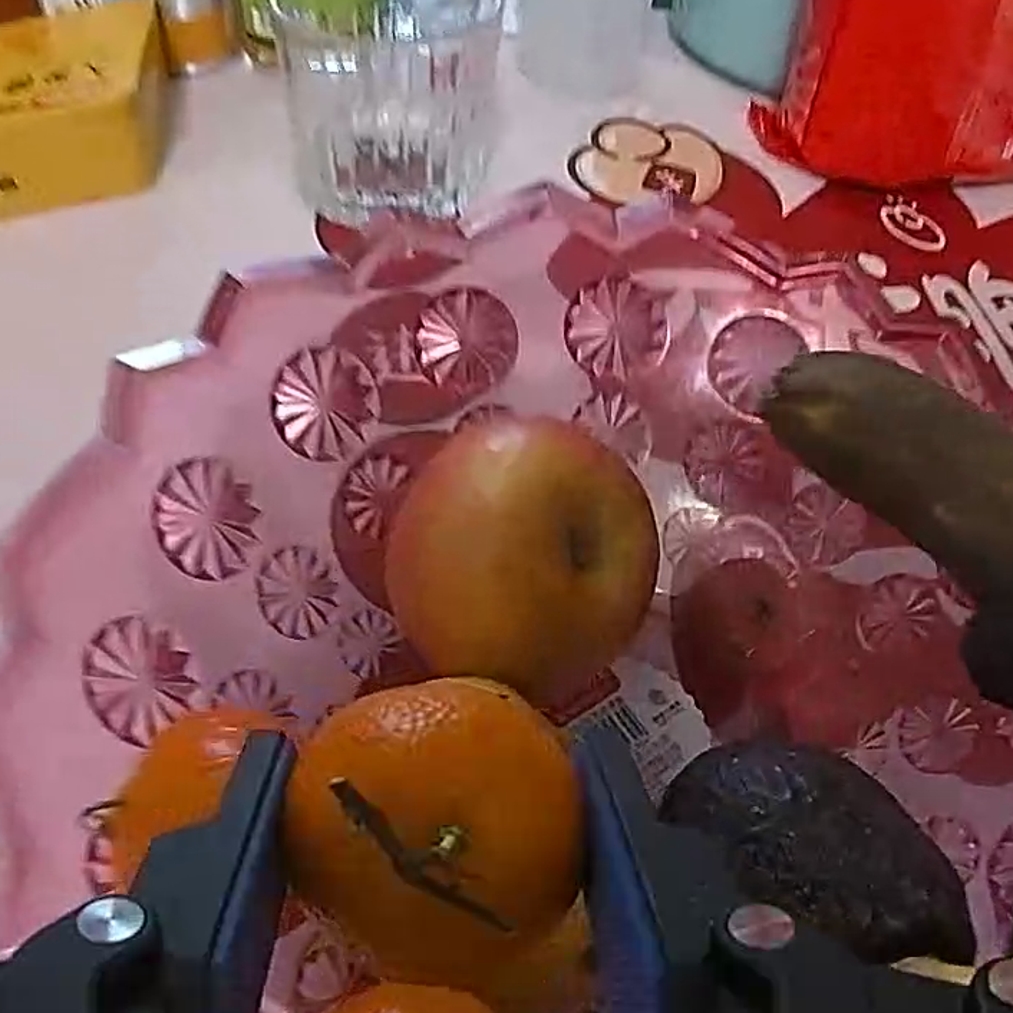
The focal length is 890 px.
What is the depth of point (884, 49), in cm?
28.9
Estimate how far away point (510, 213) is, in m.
0.225
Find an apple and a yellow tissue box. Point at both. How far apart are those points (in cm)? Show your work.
Apple: pixel (525, 537), depth ≈ 18.0 cm
Yellow tissue box: pixel (48, 109), depth ≈ 29.3 cm
Difference in the image plane ≈ 23.5 cm
Depth difference = 29.3 - 18.0 = 11.3 cm
Straight-line distance = √(difference in the image plane² + depth difference²) = √(23.5² + 11.3²) = 26.1 cm
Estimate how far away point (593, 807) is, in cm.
10.1
